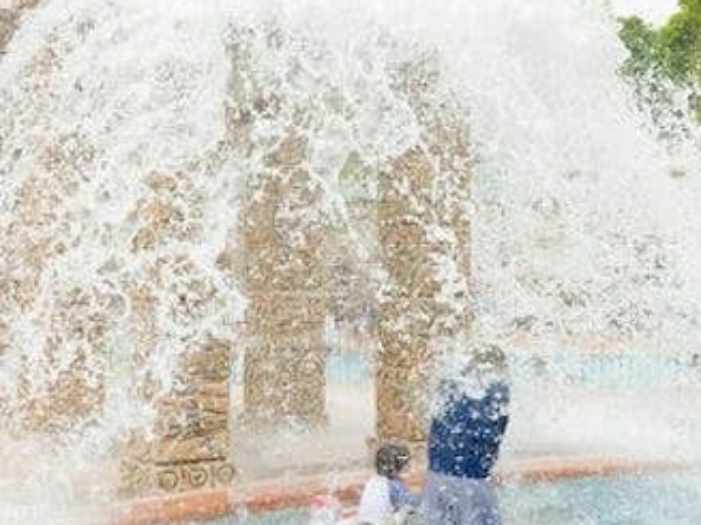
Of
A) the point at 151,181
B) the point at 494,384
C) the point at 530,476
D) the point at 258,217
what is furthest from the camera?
the point at 258,217

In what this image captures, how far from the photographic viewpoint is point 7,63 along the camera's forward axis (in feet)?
31.4

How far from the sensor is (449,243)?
9.32 metres

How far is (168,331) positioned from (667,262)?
3912 millimetres

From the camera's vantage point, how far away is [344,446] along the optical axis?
10925mm

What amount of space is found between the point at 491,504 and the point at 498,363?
77cm

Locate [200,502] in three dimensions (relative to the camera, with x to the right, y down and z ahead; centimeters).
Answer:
(-100, 159, 819)

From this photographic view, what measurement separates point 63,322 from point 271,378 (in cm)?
287

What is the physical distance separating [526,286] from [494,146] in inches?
64.1

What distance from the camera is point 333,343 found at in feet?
58.3

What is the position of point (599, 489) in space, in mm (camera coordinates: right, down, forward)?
(1933, 1762, 9650)

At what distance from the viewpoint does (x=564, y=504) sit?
910 cm

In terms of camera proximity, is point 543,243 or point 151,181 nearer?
point 151,181

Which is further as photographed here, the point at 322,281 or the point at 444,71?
the point at 322,281

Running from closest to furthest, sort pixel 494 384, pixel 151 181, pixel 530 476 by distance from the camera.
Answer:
pixel 494 384 → pixel 151 181 → pixel 530 476

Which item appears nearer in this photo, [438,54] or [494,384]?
[494,384]

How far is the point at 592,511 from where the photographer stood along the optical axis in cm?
893

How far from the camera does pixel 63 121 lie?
929 centimetres

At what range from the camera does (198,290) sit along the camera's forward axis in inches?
325

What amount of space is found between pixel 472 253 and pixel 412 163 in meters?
1.21

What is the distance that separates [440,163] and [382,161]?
17.9 inches

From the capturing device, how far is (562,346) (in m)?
17.4

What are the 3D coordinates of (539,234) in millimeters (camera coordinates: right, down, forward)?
(1536, -230, 9974)
